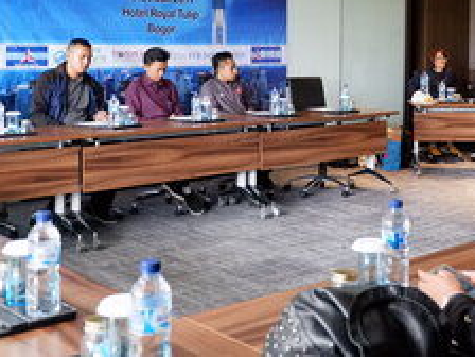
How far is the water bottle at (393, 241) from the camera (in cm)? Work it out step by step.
Opposite edges: (395, 197), (393, 284)
Real size: about 21.3 cm
Size in pixels = sqrt((395 - 393)^2 + (284 - 197)^2) = 87 px
Focal length: about 780 px
Depth = focal length * real size / size in pixels = 780 * 21.3 / 87 = 191.0 cm
